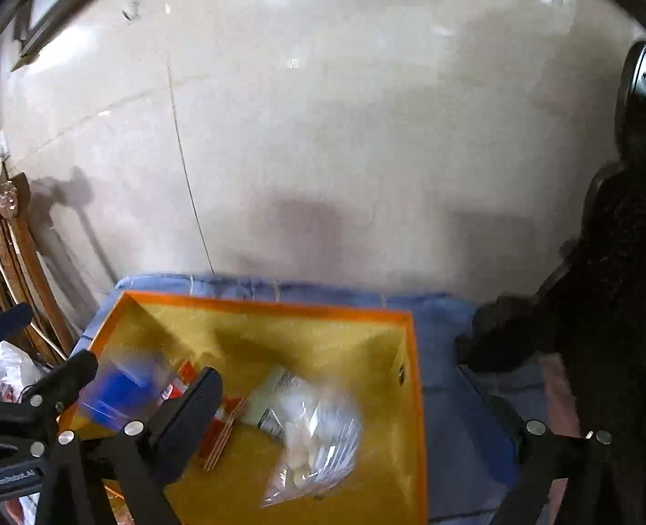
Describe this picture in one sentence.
Black robot grippers are near an orange-rimmed yellow box holding several packaged items, which sits on a blue cloth in front of a shiny, pale wall or panel.

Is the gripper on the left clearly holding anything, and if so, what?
Nothing that can be clearly seen.

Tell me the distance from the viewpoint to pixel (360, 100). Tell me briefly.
23 cm.

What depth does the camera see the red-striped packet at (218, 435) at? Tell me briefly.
Roughly 25 cm from the viewpoint.

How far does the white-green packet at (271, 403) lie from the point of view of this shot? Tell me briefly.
The white-green packet at (271, 403) sits about 27 cm away.

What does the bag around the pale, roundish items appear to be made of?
It seems to be made of clear plastic.

